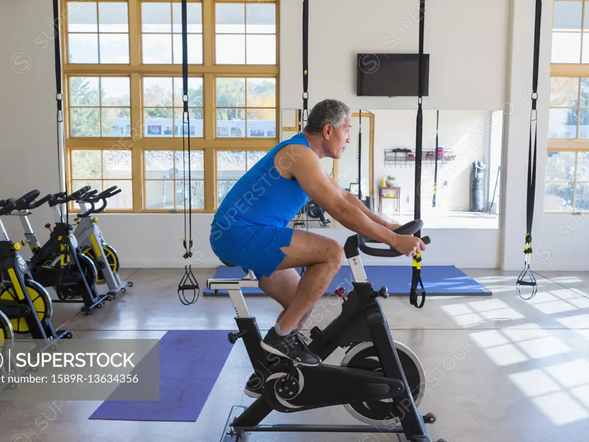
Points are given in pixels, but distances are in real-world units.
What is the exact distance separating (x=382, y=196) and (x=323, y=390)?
4.91 m

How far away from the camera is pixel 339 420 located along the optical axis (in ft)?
10.2

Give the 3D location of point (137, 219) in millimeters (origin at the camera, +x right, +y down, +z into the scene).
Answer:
(-2108, -22, 7332)

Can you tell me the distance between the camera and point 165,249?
24.2ft

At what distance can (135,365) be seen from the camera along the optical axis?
3901 mm

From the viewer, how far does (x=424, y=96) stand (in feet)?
23.4

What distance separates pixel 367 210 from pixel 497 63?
5.05m

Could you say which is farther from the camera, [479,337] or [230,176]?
[230,176]

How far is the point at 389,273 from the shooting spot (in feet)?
22.4

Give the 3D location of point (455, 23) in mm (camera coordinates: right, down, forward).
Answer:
(2114, -2585, 7087)

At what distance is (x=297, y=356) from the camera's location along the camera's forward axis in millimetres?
2705

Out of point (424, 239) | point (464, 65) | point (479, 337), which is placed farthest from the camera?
point (464, 65)

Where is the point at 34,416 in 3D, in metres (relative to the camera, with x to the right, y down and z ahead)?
(-1.50, 1.13, 3.15)

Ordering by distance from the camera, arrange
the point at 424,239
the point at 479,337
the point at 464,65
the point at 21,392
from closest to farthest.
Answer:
the point at 424,239
the point at 21,392
the point at 479,337
the point at 464,65

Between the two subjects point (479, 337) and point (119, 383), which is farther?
point (479, 337)

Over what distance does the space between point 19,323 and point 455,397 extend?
324 centimetres

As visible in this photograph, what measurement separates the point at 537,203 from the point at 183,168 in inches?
184

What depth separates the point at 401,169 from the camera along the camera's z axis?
24.0 feet

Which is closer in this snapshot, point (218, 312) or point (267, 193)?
point (267, 193)

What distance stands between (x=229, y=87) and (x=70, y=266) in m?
3.30

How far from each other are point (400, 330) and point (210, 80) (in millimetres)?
4309

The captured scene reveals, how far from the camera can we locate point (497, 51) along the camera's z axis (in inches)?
280

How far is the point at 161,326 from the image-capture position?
4.84m
